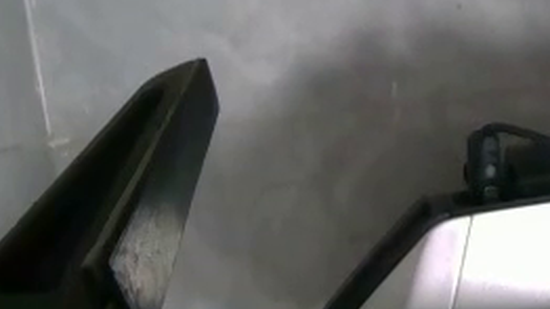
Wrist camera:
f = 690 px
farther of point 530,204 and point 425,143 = Point 425,143
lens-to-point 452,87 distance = 666 millimeters
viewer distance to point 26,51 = 702 millimeters
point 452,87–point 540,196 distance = 243 millimeters
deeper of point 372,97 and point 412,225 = Point 372,97
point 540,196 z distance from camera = 444 millimeters
